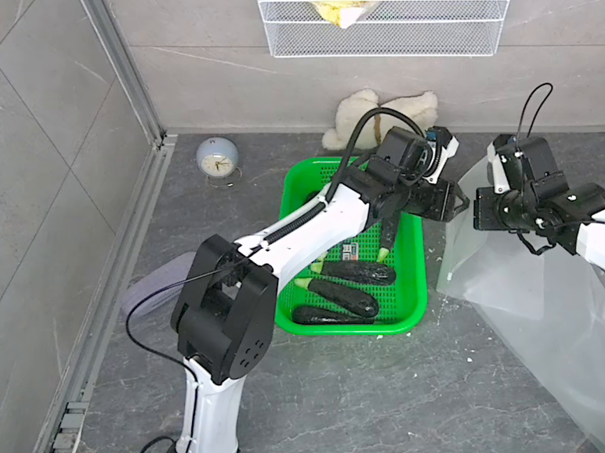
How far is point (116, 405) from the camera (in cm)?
83.9
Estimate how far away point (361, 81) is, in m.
1.164
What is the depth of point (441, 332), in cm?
91.6
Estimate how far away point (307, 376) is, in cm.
86.5
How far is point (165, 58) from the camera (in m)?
1.109
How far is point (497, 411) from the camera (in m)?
0.831
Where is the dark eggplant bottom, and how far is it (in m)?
(309, 314), 0.891 m
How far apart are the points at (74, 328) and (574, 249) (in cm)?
90.9
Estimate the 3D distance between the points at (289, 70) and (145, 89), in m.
0.338
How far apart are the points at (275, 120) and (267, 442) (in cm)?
72.4
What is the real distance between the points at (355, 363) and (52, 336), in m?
0.536
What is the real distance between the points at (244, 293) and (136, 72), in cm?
81.4
